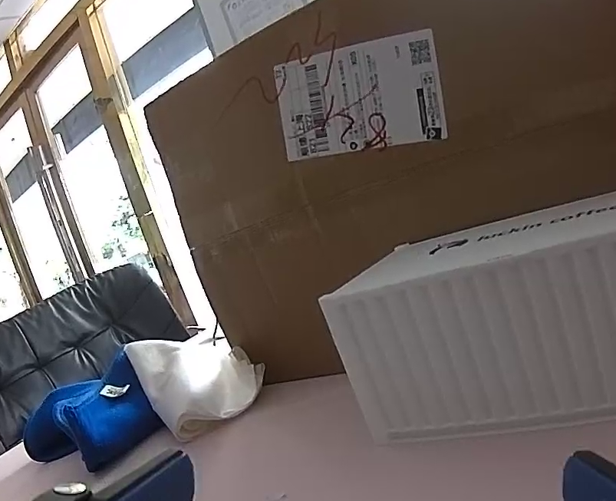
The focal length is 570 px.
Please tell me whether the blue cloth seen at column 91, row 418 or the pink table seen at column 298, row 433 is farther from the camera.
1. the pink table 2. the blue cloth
2.
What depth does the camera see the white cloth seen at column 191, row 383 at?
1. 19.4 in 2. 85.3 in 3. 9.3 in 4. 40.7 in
1.
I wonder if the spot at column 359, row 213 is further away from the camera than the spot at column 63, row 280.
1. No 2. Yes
1.
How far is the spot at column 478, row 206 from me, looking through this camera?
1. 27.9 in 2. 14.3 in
2.
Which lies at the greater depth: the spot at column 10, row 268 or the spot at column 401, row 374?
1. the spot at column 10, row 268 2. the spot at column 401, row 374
1.
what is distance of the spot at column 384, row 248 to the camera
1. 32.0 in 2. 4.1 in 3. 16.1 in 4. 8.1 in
3.
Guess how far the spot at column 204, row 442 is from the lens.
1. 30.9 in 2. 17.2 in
2.
